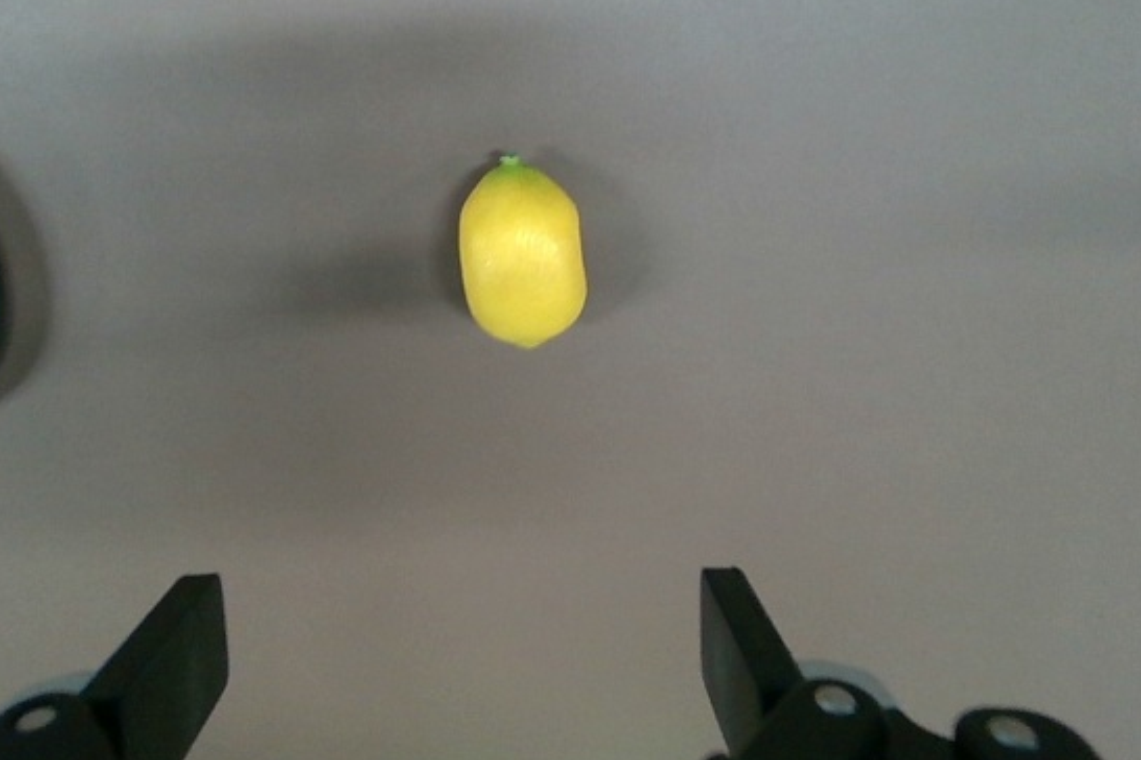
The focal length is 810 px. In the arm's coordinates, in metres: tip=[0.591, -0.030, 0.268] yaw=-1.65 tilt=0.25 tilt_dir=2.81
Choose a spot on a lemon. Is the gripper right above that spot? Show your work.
Lemon: at (521, 253)
Going straight down, the gripper lands at: (518, 257)
Offset right in the picture ~ 0.001 m
Offset up in the picture ~ 0.002 m
Picture right, in the arm's axes = (cos(yaw), sin(yaw)) = (cos(-1.65), sin(-1.65)) = (-0.079, -0.997)
Picture up, in the arm's axes = (-sin(yaw), cos(yaw)) = (0.997, -0.079)
Move = offset right * picture right + offset up * picture up = 0.001 * (-0.079, -0.997) + 0.002 * (0.997, -0.079) = (0.002, -0.001) m
New position = tip + move = (0.591, -0.030) + (0.002, -0.001) = (0.593, -0.031) m
Distance to move = sqrt(0.002**2 + (-0.001)**2) = 0.002 m
Lined up (within 0.02 m)? 0.002 < 0.02, so yes
